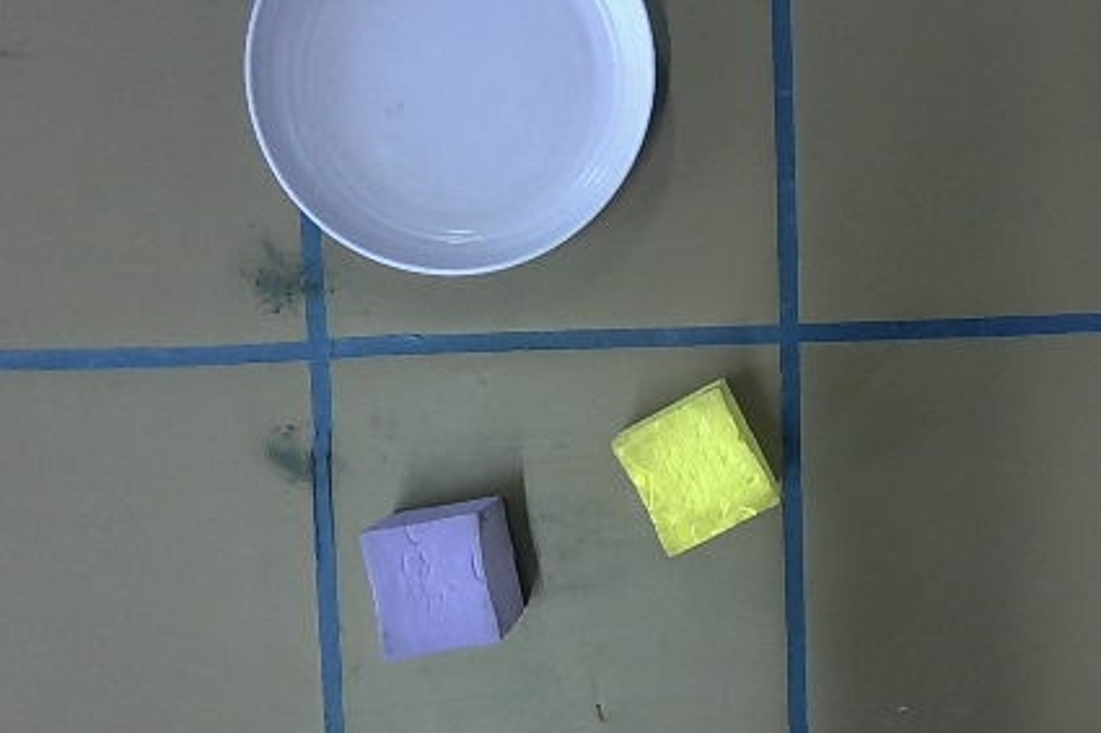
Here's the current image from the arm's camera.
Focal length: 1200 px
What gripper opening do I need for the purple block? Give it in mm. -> 72mm
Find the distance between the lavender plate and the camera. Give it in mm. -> 604mm
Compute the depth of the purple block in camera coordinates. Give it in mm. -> 559mm
